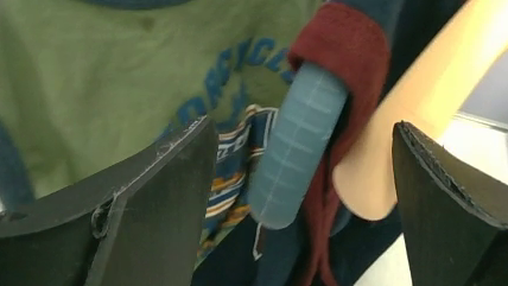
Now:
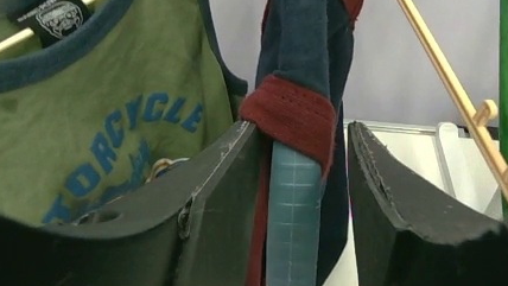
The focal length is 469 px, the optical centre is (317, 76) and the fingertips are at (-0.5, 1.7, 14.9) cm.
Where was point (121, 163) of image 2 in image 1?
[225, 101]
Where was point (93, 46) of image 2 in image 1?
out of view
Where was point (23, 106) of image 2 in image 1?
[157, 27]
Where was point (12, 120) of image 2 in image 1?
[146, 39]
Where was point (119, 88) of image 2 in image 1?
[236, 26]
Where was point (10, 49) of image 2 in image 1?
out of view
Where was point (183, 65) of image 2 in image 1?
[295, 14]
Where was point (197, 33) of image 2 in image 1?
out of view
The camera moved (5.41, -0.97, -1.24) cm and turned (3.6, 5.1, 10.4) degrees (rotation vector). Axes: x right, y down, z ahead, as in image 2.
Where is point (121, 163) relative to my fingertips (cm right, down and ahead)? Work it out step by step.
Match in image 1: (225, 101)
Lens distortion: small
Corrected for the turn = (225, 101) rotated by (-3.6, -5.1, -10.4) degrees = (189, 152)
Shift in x = 189 − 121 = 68 px
Pixels from centre = 189 − 317 = -128 px
Depth = (focal length × move right − pixels from centre × move ahead) ÷ shift = (469 × 5.41 − (-128) × (-1.24)) ÷ 68 = (2537.29 − 158.72) ÷ 68 = 2378.57 ÷ 68 = 35.0 cm
Right of the camera ≈ -14.8 cm
Down from the camera ≈ 6.5 cm
From the fingertips = (right, down, depth) − fingertips = (-14.8, 6.5, 35.0) − (-0.5, 1.7, 14.9) = (-14.3, 4.8, 20.1) cm
Would the fingertips close on that exact spot? no
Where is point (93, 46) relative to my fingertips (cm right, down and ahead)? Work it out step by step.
Match in image 1: out of view, so can't triangulate
Depth by eye ≈ 29.8 cm
Right of the camera ≈ -14.4 cm
Down from the camera ≈ -1.9 cm
From the fingertips = (right, down, depth) − fingertips = (-14.4, -1.9, 29.8) − (-0.5, 1.7, 14.9) = (-13.9, -3.6, 14.9) cm
Would the fingertips close on that exact spot? no
